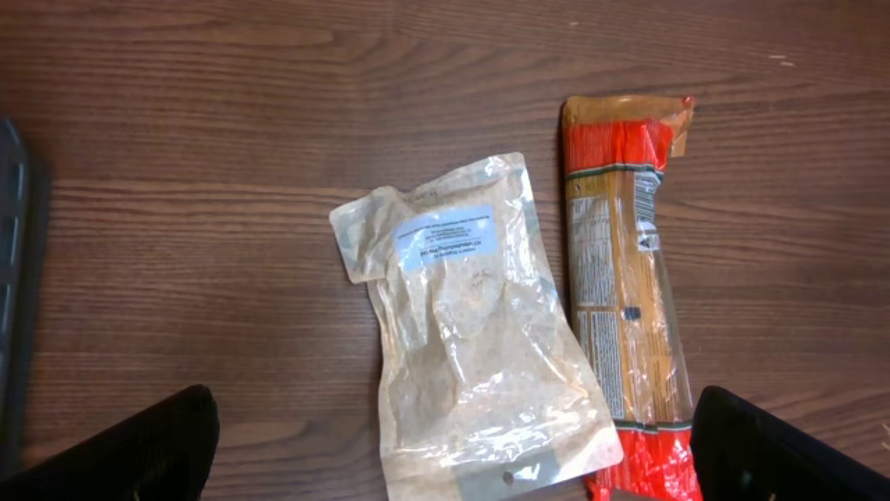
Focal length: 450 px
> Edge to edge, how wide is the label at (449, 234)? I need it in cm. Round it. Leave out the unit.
3
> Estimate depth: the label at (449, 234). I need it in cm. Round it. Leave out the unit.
31
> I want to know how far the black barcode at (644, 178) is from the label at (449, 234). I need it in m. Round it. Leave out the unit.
0.14
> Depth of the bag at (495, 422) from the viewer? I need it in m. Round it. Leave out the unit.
0.30
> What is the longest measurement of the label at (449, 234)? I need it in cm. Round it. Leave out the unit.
7
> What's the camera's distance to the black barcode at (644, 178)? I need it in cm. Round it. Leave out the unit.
31
